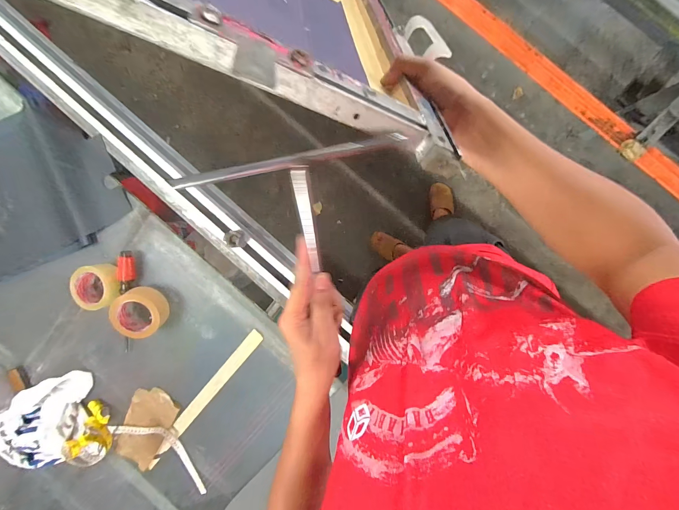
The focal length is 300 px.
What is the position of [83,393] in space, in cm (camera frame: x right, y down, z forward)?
(-62.9, 33.9, 74.3)

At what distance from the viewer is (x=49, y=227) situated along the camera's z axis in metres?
0.739

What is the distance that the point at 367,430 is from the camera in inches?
10.33

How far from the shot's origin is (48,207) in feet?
2.420

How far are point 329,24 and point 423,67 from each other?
166 millimetres

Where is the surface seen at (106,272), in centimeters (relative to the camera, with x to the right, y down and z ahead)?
(-53.9, 4.1, 69.9)

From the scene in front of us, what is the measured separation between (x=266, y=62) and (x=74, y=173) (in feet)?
2.660

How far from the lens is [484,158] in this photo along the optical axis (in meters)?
0.347

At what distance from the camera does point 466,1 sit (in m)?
0.810

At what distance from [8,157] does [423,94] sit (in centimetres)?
97.8

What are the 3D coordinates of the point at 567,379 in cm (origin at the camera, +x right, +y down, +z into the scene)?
(14.7, 8.0, 19.5)

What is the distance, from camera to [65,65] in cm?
68.8

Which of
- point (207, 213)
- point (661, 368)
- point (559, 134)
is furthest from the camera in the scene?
point (559, 134)

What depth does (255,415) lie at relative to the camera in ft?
2.348

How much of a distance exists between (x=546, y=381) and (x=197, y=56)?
12.72 inches

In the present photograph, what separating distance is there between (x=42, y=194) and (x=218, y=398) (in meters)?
0.654

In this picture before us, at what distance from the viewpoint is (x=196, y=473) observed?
745mm

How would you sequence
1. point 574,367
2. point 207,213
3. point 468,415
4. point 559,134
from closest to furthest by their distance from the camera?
1. point 574,367
2. point 468,415
3. point 207,213
4. point 559,134

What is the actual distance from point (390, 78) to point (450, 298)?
263 millimetres

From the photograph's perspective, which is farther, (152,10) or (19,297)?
(19,297)

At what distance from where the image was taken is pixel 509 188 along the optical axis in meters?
0.348

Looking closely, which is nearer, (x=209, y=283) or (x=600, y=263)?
(x=600, y=263)
